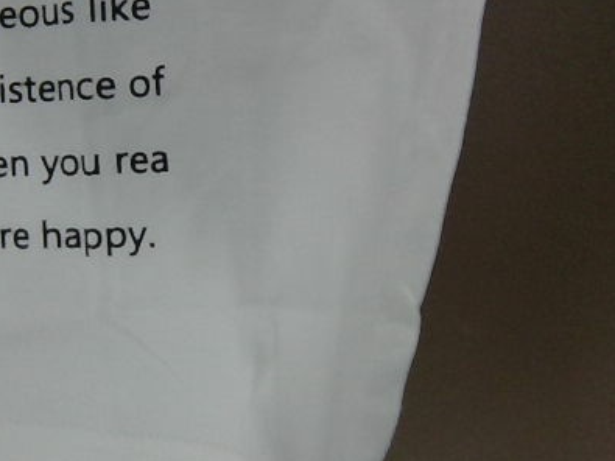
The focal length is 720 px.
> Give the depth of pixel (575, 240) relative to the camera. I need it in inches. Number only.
8.0
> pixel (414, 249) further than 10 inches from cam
No.
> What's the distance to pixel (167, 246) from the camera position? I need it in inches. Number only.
8.4
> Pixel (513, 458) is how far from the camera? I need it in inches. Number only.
8.4
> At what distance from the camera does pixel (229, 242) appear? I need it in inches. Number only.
8.3
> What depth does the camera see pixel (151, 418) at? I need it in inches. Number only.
8.8
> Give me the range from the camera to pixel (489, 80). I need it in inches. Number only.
7.8
